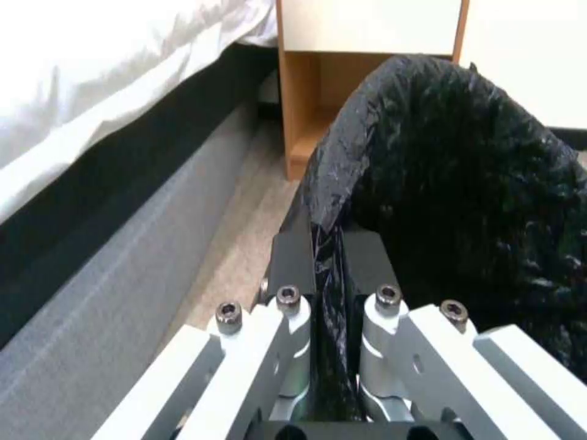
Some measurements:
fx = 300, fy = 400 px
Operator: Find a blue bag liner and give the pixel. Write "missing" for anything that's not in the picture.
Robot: missing
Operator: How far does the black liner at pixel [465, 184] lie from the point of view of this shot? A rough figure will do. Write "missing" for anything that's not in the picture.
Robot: 20cm
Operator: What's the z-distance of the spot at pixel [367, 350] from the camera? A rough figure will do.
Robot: 9cm
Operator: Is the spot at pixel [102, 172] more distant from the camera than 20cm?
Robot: Yep
